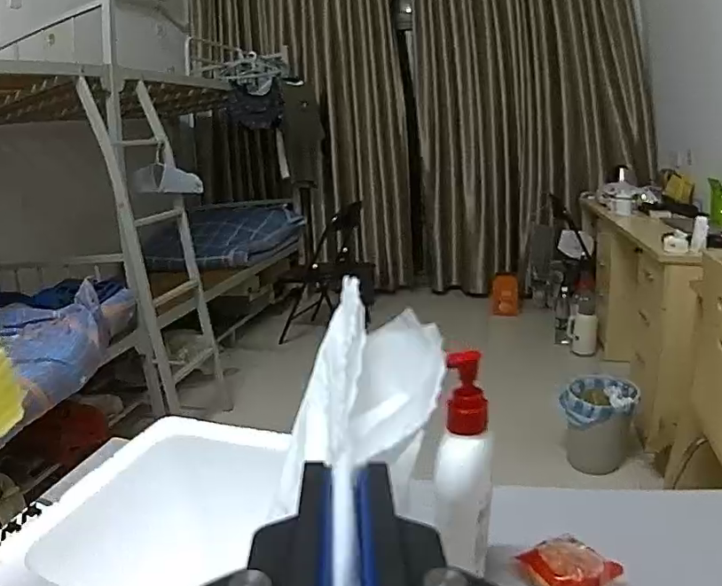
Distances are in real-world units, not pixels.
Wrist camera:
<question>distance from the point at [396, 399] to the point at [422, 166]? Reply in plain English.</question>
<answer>A straight line from the point at [396, 399] to the point at [422, 166] would be 3.78 m long.</answer>
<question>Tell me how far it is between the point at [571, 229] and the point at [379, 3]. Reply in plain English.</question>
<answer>The point at [379, 3] lies at a distance from the point at [571, 229] of about 2.06 m.</answer>
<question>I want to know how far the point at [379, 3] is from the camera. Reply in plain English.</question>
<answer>The image puts the point at [379, 3] at a depth of 3.49 m.</answer>
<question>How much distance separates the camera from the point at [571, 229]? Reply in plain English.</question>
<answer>The point at [571, 229] sits 3.00 m from the camera.</answer>
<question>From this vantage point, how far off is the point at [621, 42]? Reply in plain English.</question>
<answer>The distance between the lens and the point at [621, 42] is 3.13 m.</answer>
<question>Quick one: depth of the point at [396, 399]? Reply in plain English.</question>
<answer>The point at [396, 399] appears at a camera distance of 0.13 m.</answer>
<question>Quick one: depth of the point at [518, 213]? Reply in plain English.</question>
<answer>From where the picture was taken, the point at [518, 213] is about 3.67 m away.</answer>
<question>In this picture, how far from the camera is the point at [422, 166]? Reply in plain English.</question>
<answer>The camera is separated from the point at [422, 166] by 3.77 m.</answer>
